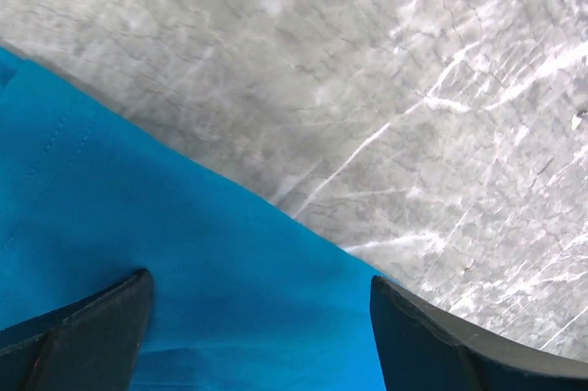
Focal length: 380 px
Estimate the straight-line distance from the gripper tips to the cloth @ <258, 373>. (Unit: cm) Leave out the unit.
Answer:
7.7
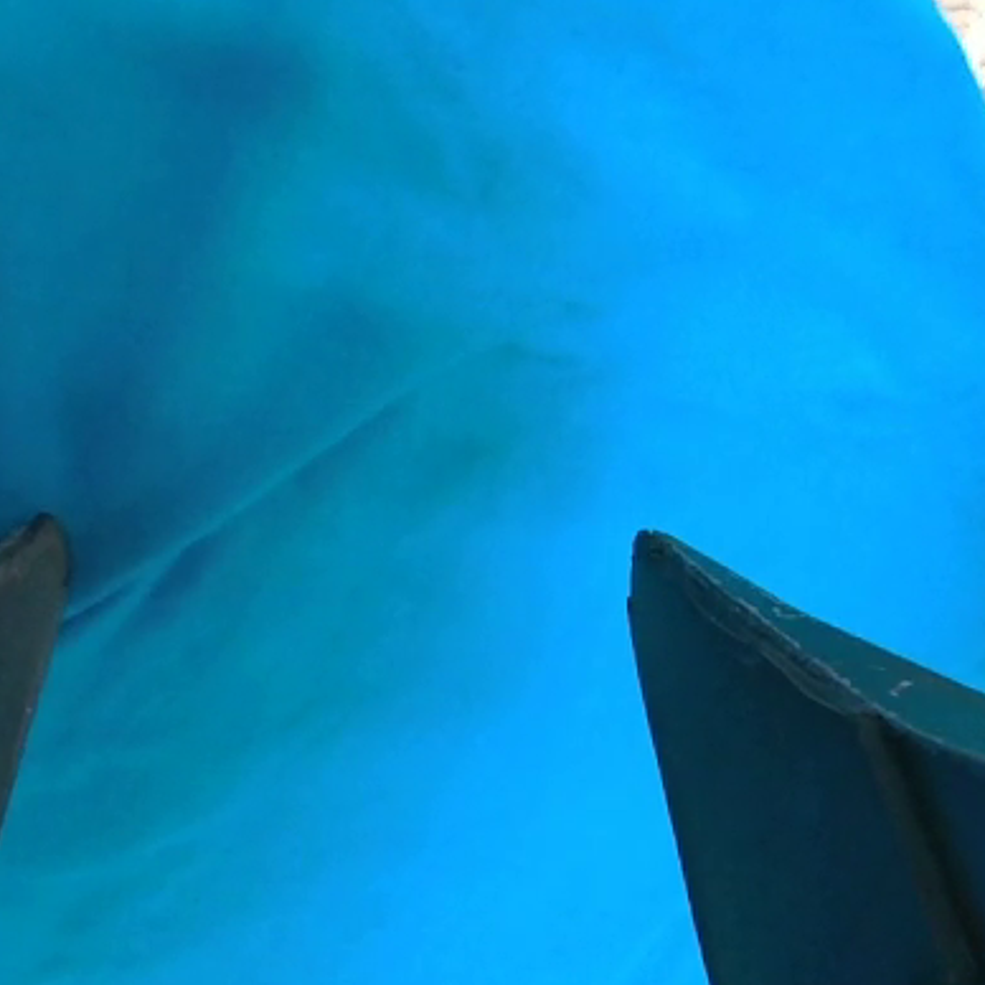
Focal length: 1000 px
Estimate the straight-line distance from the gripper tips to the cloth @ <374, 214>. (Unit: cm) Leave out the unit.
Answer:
5.4
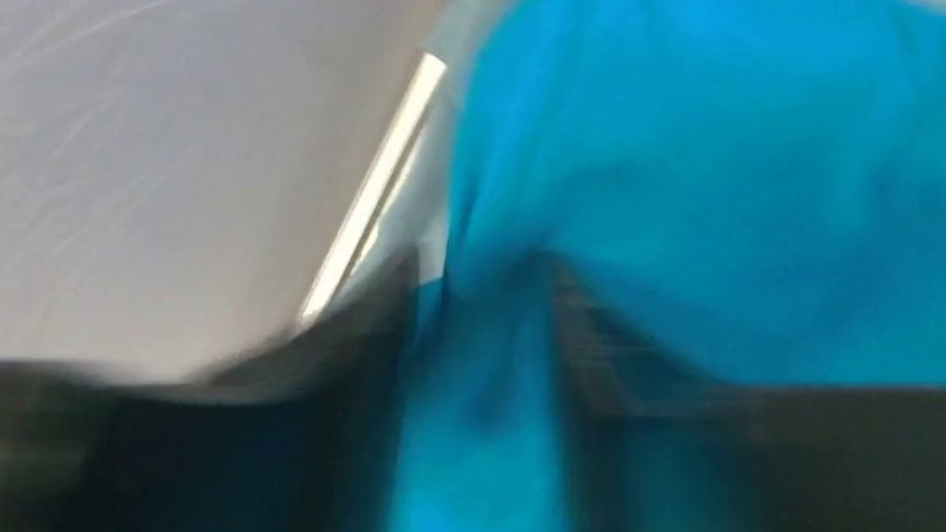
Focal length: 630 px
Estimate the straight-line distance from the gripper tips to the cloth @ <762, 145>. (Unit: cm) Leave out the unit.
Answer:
10.0
